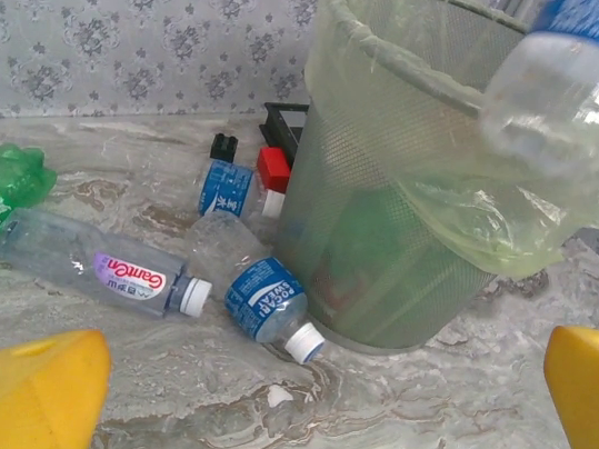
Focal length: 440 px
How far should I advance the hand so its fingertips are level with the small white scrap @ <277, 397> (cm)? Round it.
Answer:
19 cm more.
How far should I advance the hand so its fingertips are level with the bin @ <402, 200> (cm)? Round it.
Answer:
20 cm more.
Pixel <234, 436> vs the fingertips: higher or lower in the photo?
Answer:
Pixel <234, 436> is lower in the photo.
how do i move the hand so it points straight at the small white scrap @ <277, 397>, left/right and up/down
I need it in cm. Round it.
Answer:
4 cm left and 25 cm down in the gripper's own frame.
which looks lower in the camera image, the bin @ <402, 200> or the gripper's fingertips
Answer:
In the camera image, the gripper's fingertips appear lower than the bin @ <402, 200>.
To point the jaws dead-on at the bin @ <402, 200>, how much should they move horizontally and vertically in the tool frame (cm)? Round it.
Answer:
The sideways and vertical offset from the gripper's axis to the bin @ <402, 200> is 5 cm right and 6 cm down.
